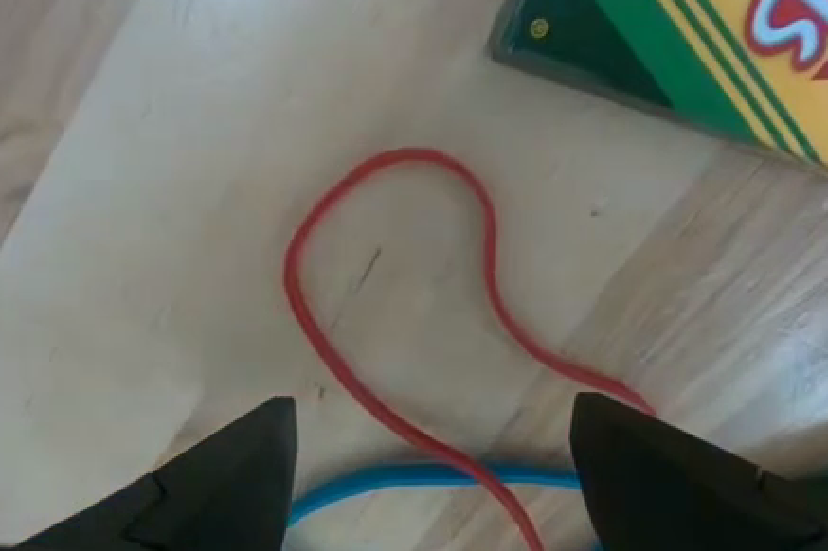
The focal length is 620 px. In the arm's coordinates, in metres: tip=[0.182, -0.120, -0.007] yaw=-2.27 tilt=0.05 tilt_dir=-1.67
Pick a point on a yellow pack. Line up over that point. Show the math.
Yellow pack: pixel (823, 61)
Spot straight below the gripper: (439, 404)
Offset right in the picture ≈ 0.052 m
Offset up in the picture ≈ 0.059 m
Picture right, in the arm's axes = (cos(yaw), sin(yaw)) = (cos(-2.27), sin(-2.27)) = (-0.644, -0.765)
Picture up, in the arm's axes = (-sin(yaw), cos(yaw)) = (0.765, -0.644)
Move = offset right * picture right + offset up * picture up = 0.052 * (-0.644, -0.765) + 0.059 * (0.765, -0.644) = (0.012, -0.078) m
New position = tip + move = (0.182, -0.120) + (0.012, -0.078) = (0.194, -0.198) m
Length of the move = sqrt(0.012^2 + (-0.078)^2) = 0.079 m
Already lined up (within 0.02 m)? 0.079 >= 0.02, so no
